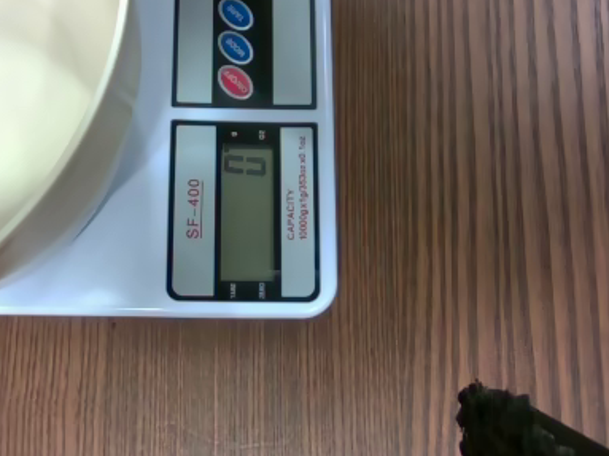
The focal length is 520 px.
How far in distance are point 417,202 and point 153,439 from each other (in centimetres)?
14.0

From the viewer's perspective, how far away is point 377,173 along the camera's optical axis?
215 millimetres

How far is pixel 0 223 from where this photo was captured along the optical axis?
0.175 metres

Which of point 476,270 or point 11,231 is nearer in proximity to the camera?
point 11,231

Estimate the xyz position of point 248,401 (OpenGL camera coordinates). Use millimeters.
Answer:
(-22, -67, -199)

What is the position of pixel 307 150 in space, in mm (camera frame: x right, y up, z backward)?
(1, 29, -197)

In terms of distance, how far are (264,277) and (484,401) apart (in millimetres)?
101

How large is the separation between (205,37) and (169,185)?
6.0cm

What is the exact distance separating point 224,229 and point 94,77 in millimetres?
77

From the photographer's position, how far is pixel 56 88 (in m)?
0.191

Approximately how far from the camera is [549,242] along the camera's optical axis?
214 millimetres

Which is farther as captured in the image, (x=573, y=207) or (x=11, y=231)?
(x=573, y=207)

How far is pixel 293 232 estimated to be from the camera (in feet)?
0.630

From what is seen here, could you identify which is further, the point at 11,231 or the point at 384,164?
the point at 384,164

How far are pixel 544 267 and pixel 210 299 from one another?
0.424ft

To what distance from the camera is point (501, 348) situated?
20.7cm

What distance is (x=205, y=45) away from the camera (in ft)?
0.649

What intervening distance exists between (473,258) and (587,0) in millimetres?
119

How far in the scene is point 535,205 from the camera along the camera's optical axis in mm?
216

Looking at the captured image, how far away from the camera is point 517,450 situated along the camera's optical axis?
3.45 inches

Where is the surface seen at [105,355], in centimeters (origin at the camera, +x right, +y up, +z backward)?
(-8.0, -5.1, -19.9)
